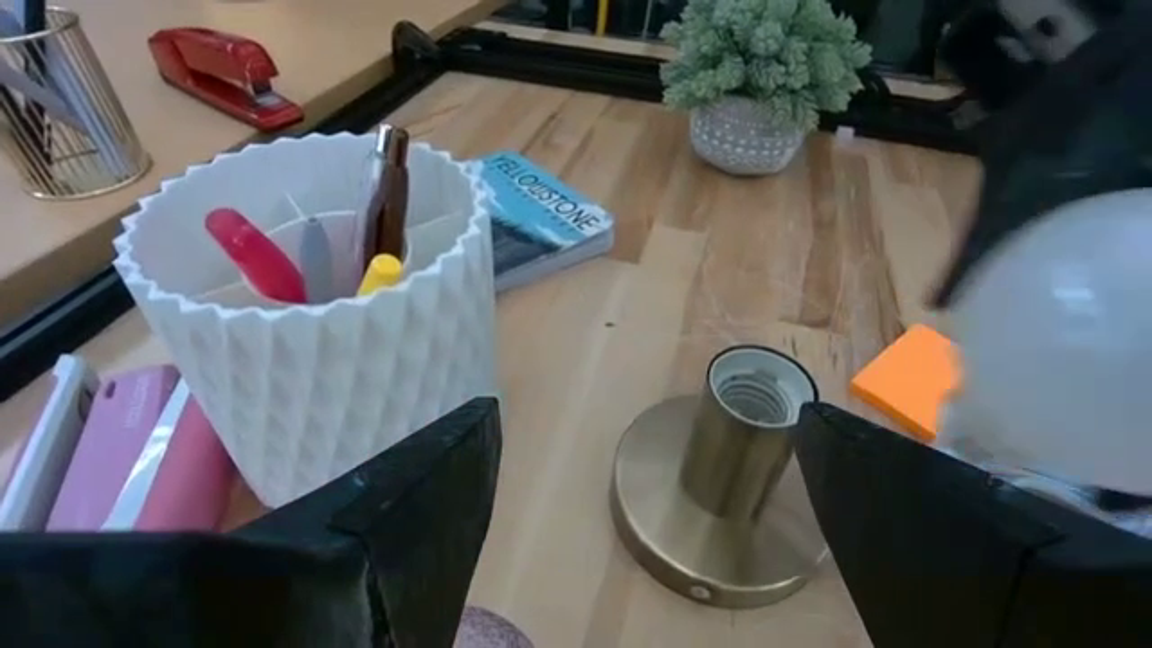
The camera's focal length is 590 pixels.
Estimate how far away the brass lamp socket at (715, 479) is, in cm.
22.7
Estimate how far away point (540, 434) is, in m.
0.281
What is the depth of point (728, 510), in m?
0.237
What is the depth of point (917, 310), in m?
0.362
